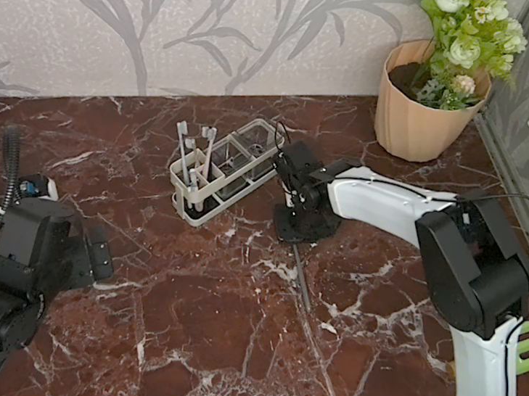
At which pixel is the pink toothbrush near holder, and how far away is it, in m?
(209, 132), 0.924 m
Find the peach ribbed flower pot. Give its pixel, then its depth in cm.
(411, 128), 102.9 cm
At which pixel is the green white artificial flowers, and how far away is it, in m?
(476, 38), 0.933 m
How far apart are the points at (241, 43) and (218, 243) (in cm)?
43.8
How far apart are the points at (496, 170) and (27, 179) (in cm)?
95.0
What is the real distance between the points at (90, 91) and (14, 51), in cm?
18.9
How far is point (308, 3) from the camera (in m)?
1.089
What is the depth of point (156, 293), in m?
0.940
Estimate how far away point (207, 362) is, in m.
0.859
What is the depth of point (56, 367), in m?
0.856
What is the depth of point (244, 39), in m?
1.155
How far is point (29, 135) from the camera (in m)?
1.174
